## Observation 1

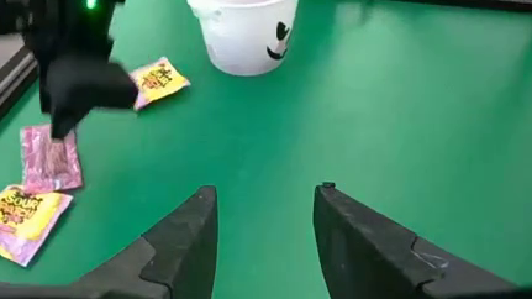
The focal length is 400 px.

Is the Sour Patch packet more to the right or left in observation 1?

Left

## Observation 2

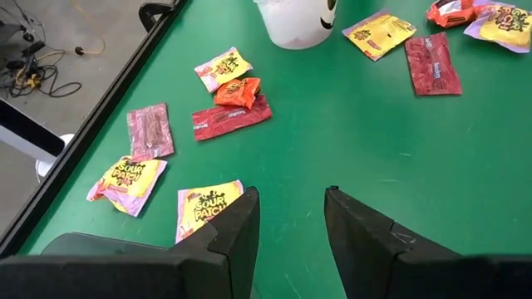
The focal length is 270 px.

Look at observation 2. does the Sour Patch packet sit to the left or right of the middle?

Right

